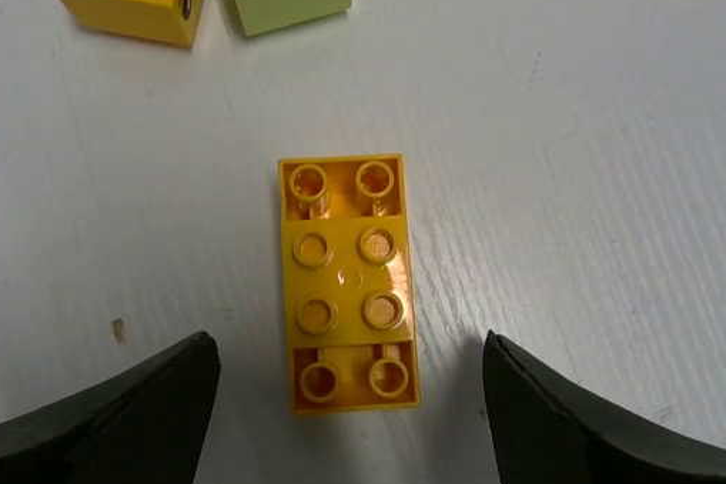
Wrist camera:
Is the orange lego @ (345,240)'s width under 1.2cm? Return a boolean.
False
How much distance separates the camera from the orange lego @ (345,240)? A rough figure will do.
14cm.
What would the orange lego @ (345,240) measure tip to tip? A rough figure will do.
6cm.
